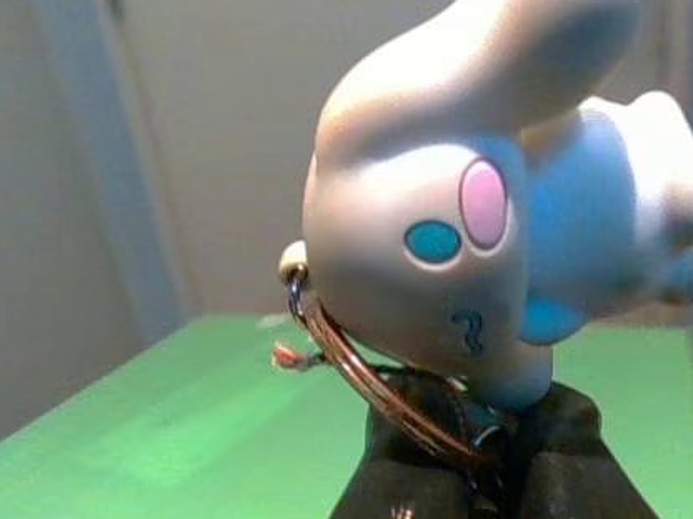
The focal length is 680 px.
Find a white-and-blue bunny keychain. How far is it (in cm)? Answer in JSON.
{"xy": [498, 200], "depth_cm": 7.3}
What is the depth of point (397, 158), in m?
0.07
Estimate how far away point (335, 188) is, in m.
0.07
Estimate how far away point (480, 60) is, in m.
0.07
